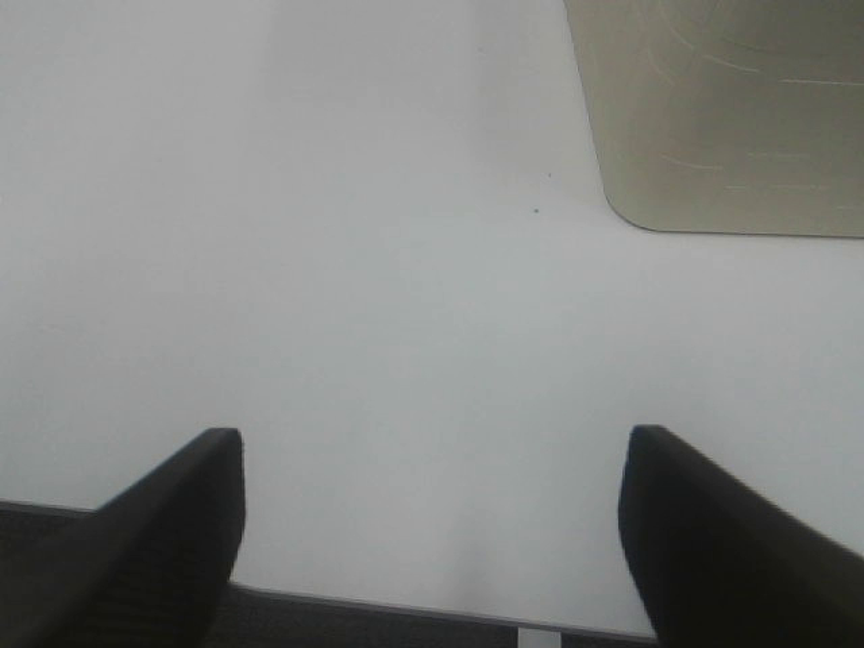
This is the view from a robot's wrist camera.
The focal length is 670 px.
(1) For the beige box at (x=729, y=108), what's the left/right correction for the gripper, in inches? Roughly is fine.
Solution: right: 6 in
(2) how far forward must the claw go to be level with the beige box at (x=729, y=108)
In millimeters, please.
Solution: 244 mm
